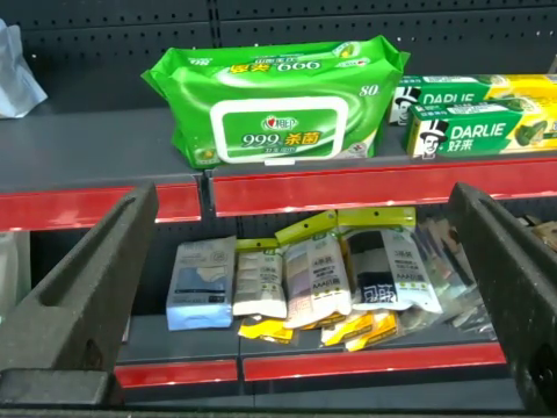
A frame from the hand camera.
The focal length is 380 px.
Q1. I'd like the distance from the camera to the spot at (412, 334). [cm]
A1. The spot at (412, 334) sits about 65.5 cm away.

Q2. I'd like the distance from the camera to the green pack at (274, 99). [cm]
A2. The green pack at (274, 99) sits about 30.9 cm away.

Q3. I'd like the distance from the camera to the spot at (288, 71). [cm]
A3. The spot at (288, 71) sits about 30.9 cm away.

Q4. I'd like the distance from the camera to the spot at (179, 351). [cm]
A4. The spot at (179, 351) sits about 68.6 cm away.

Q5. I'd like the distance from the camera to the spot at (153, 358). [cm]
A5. The spot at (153, 358) sits about 67.7 cm away.

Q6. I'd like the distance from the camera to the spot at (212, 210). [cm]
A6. The spot at (212, 210) sits about 38.7 cm away.

